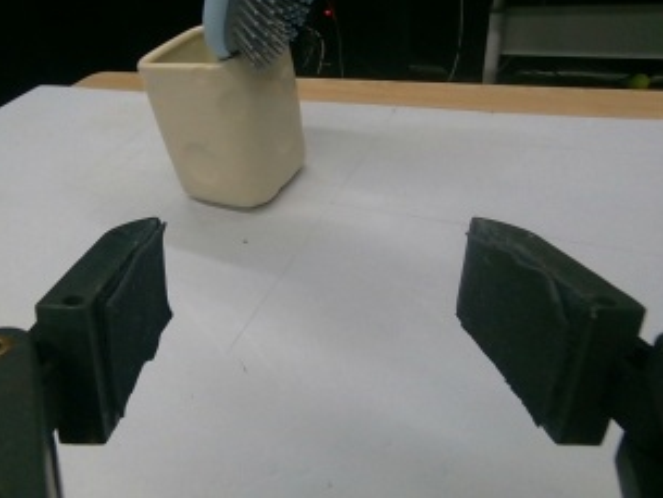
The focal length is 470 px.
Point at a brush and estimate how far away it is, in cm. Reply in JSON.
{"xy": [255, 11], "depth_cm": 23.3}
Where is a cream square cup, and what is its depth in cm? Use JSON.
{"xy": [227, 109], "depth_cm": 28.3}
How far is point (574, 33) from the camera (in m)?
1.34
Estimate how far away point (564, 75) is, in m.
1.72
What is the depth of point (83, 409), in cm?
7.4
